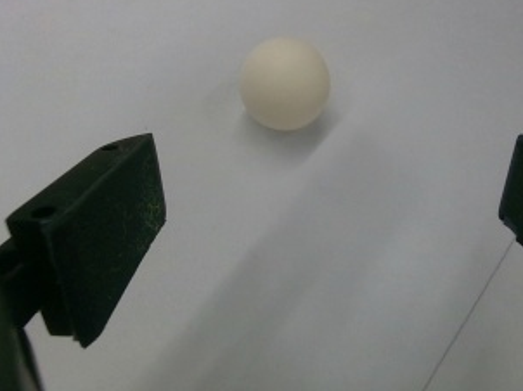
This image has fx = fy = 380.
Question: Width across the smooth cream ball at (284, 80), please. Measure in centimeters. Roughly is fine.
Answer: 4 cm.

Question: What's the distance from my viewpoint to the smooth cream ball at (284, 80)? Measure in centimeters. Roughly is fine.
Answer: 15 cm.

